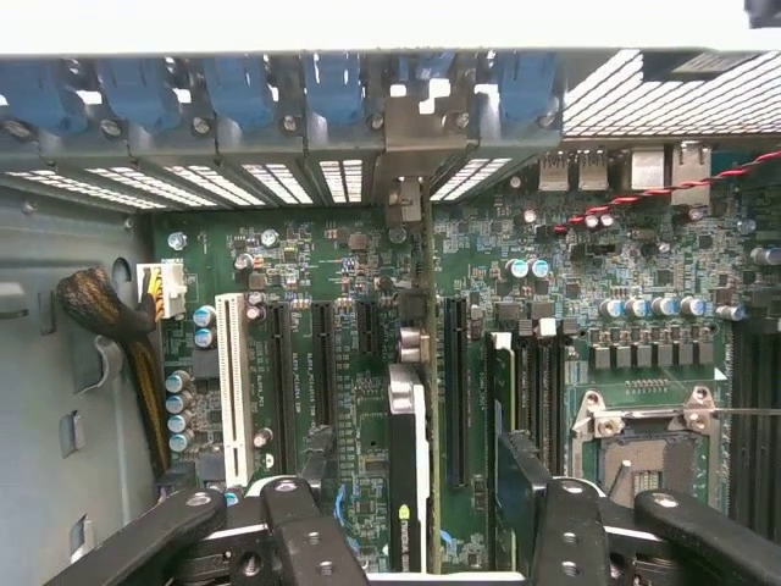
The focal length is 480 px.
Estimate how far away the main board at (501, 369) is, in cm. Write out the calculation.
Physical size: about 27.3 cm
Edges: (170, 395), (733, 352)
Size in the image = sqrt((733 - 170)^2 + (395 - 352)^2) = 565 px
Depth = focal length * physical size / size in the image = 480 * 27.3 / 565 = 23.2 cm
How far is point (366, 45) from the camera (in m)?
0.073
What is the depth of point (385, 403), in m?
0.228
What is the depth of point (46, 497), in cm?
15.0
